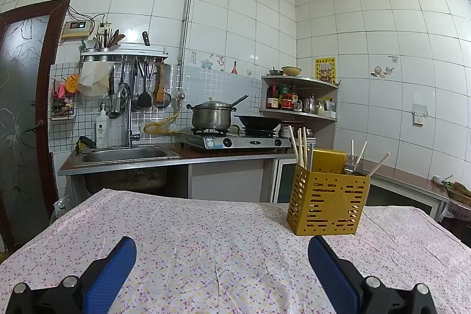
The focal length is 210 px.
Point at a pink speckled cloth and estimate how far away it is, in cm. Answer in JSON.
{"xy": [221, 308], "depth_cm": 20.8}
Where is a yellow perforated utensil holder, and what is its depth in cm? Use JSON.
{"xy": [326, 203], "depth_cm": 35.9}
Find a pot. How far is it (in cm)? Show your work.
Location: (212, 114)
Edge pixels: (217, 100), (219, 129)
Apparent span = sqrt((219 - 217)^2 + (129 - 100)^2) = 29 px
Actual span ≈ 17.5 cm
Depth = focal length * actual span / apparent span = 210 * 17.5 / 29 = 126.7 cm
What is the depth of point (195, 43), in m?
1.347
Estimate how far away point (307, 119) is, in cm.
193.6
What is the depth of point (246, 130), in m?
1.466
